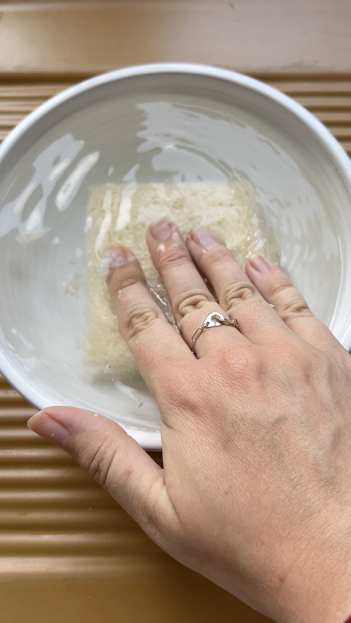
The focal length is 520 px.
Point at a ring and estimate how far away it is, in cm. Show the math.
Position in the image: (212, 323)
Edge pixels: (191, 339), (234, 318)
Size in pixels = sqrt((234 - 191)**2 + (339 - 318)**2) = 48 px
True size ~ 2.0 cm
Distance from the camera = focal length * true size / size in pixels = 520 * 2.0 / 48 = 21.7 cm
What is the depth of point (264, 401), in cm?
19.1
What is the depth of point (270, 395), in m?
0.192
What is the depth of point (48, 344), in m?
0.247
